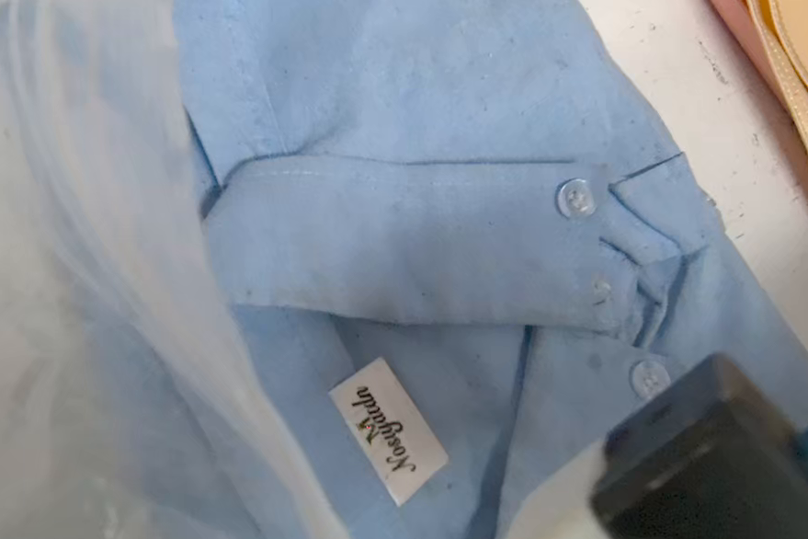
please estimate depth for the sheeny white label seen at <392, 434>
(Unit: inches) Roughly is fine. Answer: 6 inches.
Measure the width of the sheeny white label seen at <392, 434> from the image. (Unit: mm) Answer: Probably around 18 millimetres.
